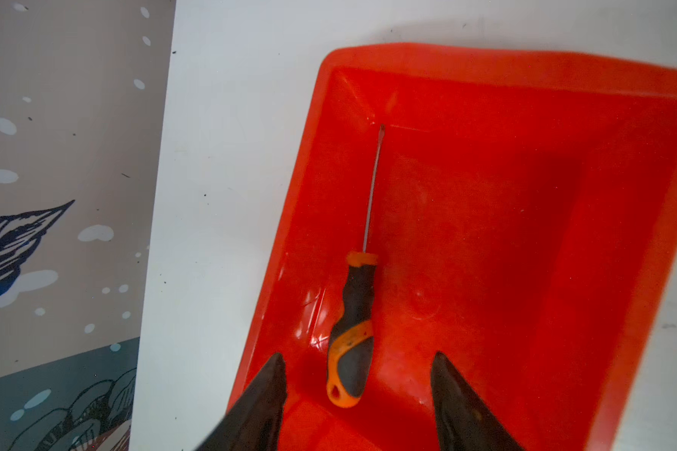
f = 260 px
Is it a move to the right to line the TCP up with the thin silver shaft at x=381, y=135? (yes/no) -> yes
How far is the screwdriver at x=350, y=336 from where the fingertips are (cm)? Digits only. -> 5
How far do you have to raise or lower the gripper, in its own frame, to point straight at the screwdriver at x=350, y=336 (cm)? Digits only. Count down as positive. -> 3
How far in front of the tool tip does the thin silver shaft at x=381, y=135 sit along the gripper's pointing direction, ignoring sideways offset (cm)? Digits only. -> 10
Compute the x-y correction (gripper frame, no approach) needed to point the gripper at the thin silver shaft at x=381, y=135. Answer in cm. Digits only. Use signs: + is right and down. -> (2, -6)
